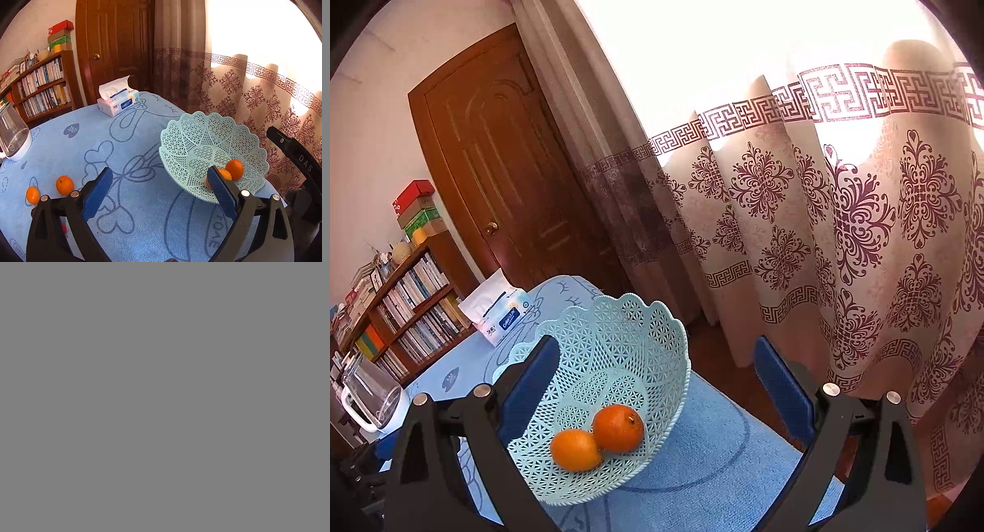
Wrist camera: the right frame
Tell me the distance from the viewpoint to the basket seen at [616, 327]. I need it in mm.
267 mm.

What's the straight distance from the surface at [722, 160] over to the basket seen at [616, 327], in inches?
12.0 in.

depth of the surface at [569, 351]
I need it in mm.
270 mm.

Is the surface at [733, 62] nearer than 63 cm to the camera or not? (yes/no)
Yes.

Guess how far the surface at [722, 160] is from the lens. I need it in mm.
376 mm.

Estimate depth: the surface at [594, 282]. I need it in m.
1.452 m.

